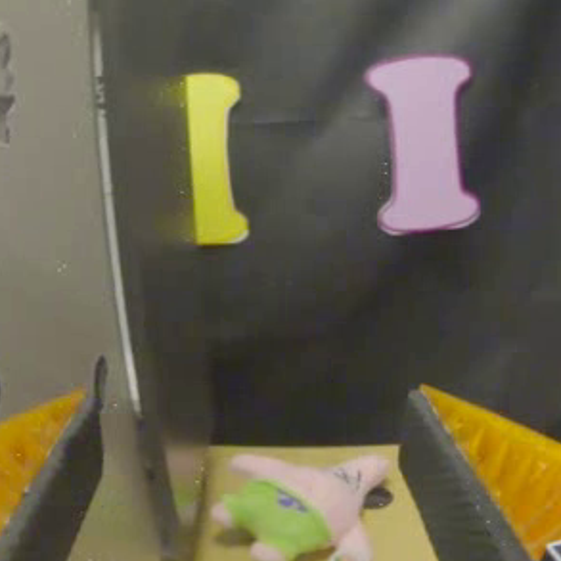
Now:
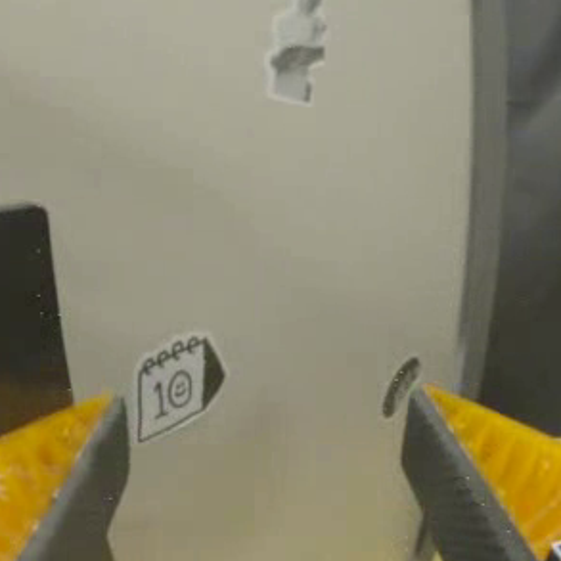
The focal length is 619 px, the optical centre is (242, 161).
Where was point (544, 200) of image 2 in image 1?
[334, 216]
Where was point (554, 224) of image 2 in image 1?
[348, 240]
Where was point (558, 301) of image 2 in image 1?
[361, 313]
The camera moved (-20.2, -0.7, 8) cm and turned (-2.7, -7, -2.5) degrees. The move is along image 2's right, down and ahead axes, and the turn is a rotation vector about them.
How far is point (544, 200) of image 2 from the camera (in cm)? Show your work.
In image 1: (334, 216)
Lens distortion: too large to triangulate
Estimated depth ≈ 85.7 cm
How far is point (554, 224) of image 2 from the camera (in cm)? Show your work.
In image 1: (348, 240)
Lens distortion: too large to triangulate
Estimated depth ≈ 85.6 cm
